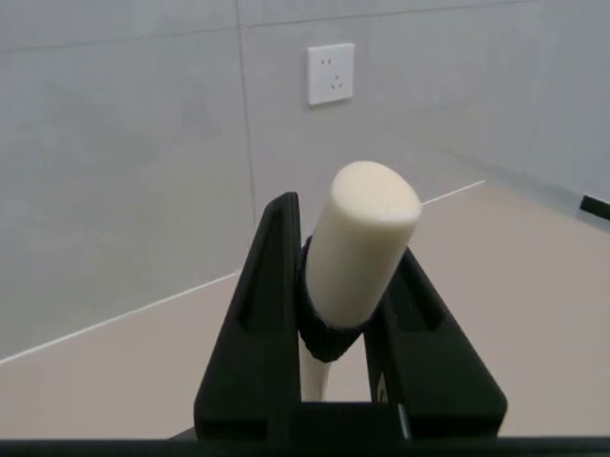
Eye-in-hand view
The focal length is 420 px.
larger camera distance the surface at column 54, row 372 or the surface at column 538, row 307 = The surface at column 538, row 307.
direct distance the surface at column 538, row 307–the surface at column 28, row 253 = 0.726 m.
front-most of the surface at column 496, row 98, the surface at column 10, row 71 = The surface at column 10, row 71.
